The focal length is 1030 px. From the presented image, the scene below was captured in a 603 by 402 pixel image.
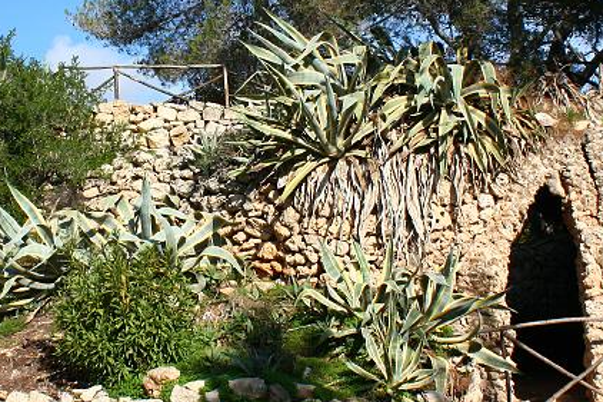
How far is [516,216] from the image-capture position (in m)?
11.6

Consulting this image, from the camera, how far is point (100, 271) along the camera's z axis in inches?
383

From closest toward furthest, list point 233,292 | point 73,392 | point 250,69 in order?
1. point 73,392
2. point 233,292
3. point 250,69

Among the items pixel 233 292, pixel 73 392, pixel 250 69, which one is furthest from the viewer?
pixel 250 69

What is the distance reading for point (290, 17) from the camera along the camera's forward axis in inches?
792

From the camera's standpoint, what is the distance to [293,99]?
38.6 feet

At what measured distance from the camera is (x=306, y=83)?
468 inches

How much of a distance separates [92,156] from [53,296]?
327 cm

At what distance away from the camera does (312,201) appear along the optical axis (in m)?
11.6

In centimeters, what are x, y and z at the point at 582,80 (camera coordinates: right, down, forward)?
(389, -170, 1491)

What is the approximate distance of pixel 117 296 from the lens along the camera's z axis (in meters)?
9.64

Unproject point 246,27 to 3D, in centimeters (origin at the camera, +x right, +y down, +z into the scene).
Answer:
(-106, -333, 1976)

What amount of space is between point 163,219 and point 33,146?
345 centimetres

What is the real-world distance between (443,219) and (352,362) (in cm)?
222

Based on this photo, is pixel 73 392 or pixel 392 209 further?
pixel 392 209

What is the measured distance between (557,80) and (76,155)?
245 inches

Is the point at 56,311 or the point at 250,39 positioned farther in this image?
the point at 250,39

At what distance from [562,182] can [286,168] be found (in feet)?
10.1

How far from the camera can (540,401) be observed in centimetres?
1227

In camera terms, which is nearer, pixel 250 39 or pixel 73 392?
pixel 73 392

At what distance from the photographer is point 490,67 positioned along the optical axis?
11.8 metres

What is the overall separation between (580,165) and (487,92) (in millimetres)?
1331

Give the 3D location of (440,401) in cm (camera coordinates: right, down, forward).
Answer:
(124, 180, 978)
